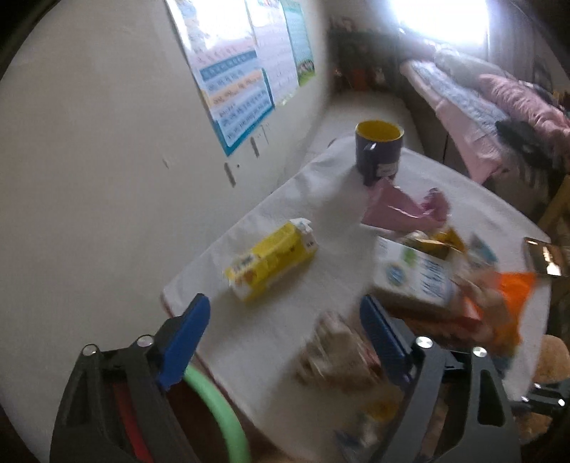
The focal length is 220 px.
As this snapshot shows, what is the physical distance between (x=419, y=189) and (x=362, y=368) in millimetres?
325

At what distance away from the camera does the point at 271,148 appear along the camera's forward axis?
2.808 ft

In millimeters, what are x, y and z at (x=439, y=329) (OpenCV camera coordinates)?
(153, 90, 164)

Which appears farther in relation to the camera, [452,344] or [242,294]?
[242,294]

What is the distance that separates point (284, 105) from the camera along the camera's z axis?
0.890 metres

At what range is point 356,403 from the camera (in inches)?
7.11

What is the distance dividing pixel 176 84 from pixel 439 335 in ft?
2.091

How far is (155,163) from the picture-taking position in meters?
0.384

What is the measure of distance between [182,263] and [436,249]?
0.531 m

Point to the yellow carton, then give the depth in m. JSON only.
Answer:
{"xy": [270, 259], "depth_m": 0.257}

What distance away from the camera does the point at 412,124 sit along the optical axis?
1.286 m

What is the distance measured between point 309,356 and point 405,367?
0.129 metres

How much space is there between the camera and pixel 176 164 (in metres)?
0.439

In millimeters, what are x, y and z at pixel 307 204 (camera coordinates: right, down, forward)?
(36, -59, 360)

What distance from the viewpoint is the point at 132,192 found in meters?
0.346

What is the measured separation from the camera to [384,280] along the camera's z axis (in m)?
0.176

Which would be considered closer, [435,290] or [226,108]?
[435,290]

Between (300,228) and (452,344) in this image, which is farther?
(300,228)
